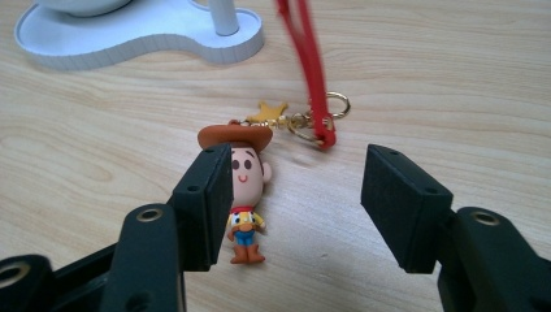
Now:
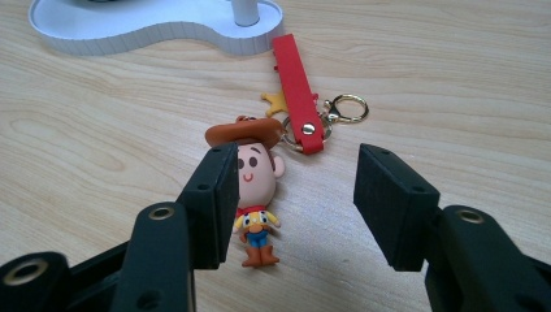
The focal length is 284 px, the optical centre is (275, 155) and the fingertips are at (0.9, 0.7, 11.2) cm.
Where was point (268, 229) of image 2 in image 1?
[257, 228]
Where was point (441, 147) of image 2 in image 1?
[414, 143]
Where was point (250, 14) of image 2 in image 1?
[229, 24]
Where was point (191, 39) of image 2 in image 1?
[174, 50]
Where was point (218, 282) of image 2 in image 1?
[204, 282]
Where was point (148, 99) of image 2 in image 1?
[134, 110]
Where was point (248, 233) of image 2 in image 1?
[238, 231]
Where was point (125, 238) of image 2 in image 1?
[113, 242]
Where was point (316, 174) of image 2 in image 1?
[296, 175]
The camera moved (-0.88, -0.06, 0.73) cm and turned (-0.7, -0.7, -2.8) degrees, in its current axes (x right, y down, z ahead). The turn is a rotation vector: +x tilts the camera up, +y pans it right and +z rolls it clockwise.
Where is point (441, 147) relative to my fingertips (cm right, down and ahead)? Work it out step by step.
Same point in image 1: (414, 143)
Lens distortion: small
Without the rotation = (414, 143) rotated by (0.7, 0.7, 2.8) degrees = (419, 146)
Parallax in x = 419 − 441 = -22 px
Pixels from centre = 419 − 275 = 144 px
Depth = (focal length × move right − pixels from centre × move ahead) / parallax = (284 × (-0.88) − 144 × 0.73) / (-22) = (-249.92 − 105.12) / (-22) = -355.04 / (-22) = 16.1 cm
Right of the camera = (x − centre x) × depth / focal length = (441 − 275) × 16.1 / 284 = 9.4 cm
Down from the camera = (y − centre y) × depth / focal length = (147 − 155) × 16.1 / 284 = -0.5 cm
Offset = (right, down, depth) − fingertips = (9.4, -0.5, 16.1) − (0.9, 0.7, 11.2) = (8.5, -1.2, 4.9) cm
Is that point where the fingertips would close? no
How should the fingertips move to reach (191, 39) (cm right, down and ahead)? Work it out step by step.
Same point in image 1: (174, 50)
Lens distortion: small
Without the rotation = (174, 50) rotated by (0.7, 0.7, 2.8) degrees = (183, 42)
Parallax in x = 183 − 191 = -8 px, too small to triangulate
Depth by eye ≈ 23.7 cm
Right of the camera = (x − centre x) × depth / focal length = (191 − 275) × 23.7 / 284 = -7.0 cm
Down from the camera = (y − centre y) × depth / focal length = (39 − 155) × 23.7 / 284 = -9.7 cm
Offset = (right, down, depth) − fingertips = (-7.0, -9.7, 23.7) − (0.9, 0.7, 11.2) = (-7.9, -10.4, 12.5) cm
Is that point where the fingertips would close? no
